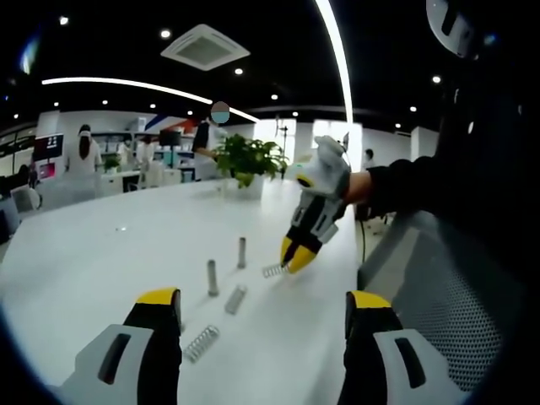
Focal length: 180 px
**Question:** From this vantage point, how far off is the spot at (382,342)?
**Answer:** approximately 0.05 m

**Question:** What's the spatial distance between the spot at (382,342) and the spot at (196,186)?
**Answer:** approximately 1.33 m

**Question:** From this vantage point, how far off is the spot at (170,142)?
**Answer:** approximately 3.59 m

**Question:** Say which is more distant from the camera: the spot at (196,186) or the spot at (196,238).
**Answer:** the spot at (196,186)

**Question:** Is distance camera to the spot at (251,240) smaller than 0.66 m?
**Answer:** yes

